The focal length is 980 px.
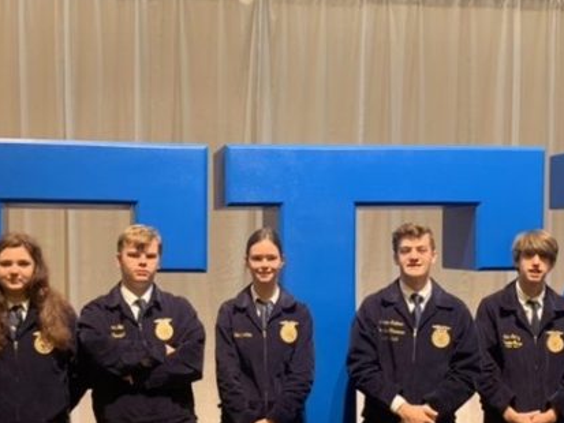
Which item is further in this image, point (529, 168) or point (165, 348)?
point (529, 168)

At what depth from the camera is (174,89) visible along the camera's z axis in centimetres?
600

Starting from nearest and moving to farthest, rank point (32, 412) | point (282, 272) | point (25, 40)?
point (32, 412) → point (282, 272) → point (25, 40)

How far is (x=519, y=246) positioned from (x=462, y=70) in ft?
9.58

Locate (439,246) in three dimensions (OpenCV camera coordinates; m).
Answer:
(0.99, 0.22, 6.18)

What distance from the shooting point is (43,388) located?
3087 millimetres

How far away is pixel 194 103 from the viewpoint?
6.03 m

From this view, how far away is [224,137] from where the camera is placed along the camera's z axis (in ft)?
19.9

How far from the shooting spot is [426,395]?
10.9 feet

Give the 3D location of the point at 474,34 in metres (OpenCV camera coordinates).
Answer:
(1.21, -1.10, 6.31)

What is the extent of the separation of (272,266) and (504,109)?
3.42 metres

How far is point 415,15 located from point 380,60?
1.17 ft

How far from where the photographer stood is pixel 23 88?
19.1 feet

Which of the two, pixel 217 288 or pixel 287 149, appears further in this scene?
pixel 217 288

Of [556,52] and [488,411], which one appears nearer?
[488,411]

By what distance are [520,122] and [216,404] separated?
2660mm

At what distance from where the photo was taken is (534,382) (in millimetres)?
3498

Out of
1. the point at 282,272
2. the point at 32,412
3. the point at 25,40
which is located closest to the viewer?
the point at 32,412

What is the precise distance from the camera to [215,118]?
6.06 meters

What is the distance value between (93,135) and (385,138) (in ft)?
5.95

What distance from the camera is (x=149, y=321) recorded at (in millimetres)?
3217

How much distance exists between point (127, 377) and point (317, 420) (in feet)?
2.79

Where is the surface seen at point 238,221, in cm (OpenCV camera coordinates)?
(-27, 7, 604)
